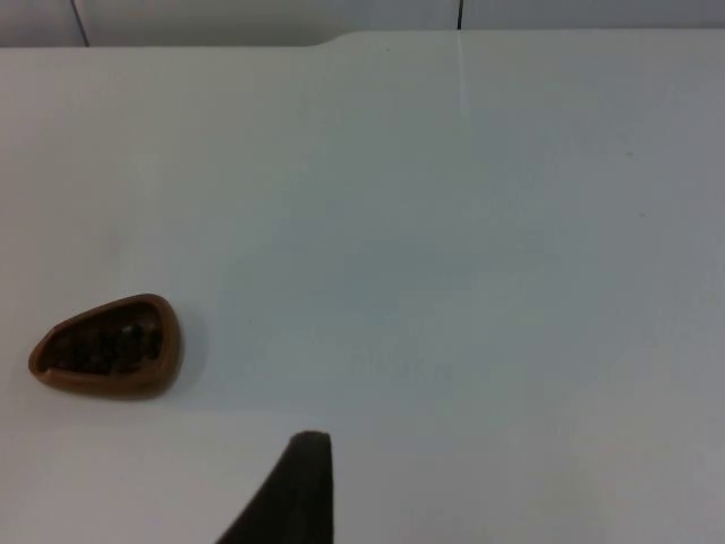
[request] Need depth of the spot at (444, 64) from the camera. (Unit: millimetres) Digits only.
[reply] 689
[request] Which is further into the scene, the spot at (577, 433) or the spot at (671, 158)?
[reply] spot at (671, 158)
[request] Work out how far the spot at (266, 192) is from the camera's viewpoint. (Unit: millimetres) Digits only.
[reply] 572
